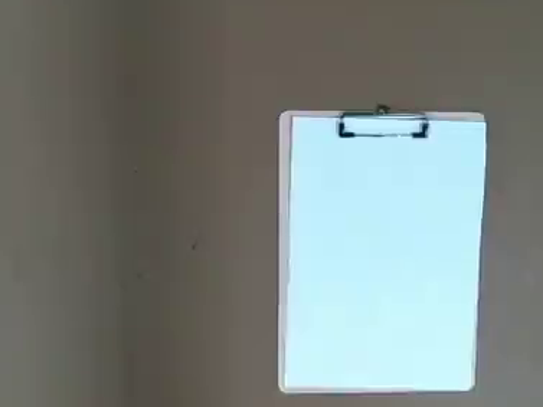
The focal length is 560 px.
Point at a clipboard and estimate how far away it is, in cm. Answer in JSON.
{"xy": [379, 183], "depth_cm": 60.4}
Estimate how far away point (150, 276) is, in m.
0.610
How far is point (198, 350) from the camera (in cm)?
61.9
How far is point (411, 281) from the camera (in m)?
0.615
